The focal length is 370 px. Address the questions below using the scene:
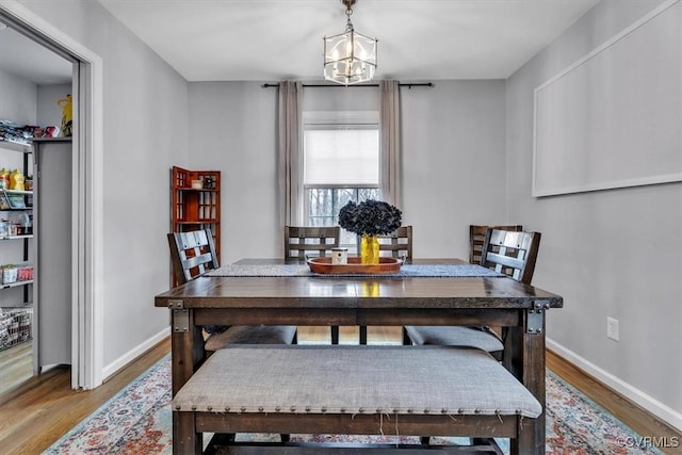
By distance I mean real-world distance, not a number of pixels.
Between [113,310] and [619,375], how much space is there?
3362mm

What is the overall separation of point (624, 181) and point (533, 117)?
1310 mm

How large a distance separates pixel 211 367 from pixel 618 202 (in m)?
2.50

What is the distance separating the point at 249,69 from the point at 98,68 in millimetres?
1469

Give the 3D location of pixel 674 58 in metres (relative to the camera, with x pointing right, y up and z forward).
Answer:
(1.71, 0.87, 1.90)

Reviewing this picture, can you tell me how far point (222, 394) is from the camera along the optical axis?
110 cm

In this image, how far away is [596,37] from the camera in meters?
2.52

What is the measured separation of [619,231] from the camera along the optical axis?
7.54ft

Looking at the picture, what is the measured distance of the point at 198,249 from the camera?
2.18 m

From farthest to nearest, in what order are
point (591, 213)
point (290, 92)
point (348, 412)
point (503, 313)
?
point (290, 92), point (591, 213), point (503, 313), point (348, 412)

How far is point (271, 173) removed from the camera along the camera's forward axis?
12.9 feet

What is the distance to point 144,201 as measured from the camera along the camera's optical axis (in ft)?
10.1

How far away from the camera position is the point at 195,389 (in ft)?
3.68

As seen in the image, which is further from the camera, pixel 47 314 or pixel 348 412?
pixel 47 314

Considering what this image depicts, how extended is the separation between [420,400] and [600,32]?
8.99ft

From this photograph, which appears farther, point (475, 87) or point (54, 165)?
point (475, 87)

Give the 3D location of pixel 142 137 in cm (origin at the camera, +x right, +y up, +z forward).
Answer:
(-163, 73, 303)

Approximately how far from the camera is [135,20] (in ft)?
8.94

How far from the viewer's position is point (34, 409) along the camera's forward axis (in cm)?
205

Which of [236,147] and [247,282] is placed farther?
[236,147]

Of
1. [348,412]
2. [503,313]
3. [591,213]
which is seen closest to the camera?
[348,412]

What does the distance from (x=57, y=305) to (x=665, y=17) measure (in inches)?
158

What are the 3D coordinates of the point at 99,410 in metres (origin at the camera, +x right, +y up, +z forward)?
(-1.33, -1.01, 2.04)
